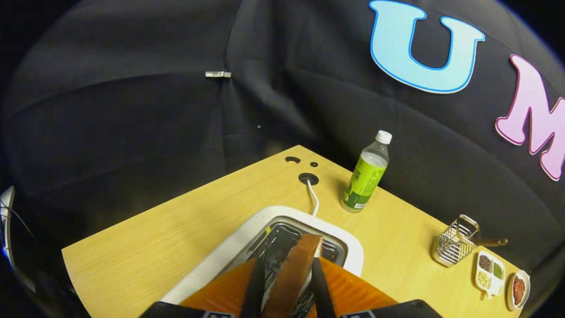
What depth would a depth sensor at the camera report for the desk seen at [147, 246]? 28.1 cm.
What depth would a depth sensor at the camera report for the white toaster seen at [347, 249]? 17.0 cm.
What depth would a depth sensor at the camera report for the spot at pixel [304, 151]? 73.6 cm.
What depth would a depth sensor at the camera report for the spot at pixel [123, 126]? 52.1 cm.
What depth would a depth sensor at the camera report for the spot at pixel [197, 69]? 63.8 cm.
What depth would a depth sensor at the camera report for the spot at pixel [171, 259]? 27.1 cm.
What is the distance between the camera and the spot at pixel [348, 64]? 55.4 cm.
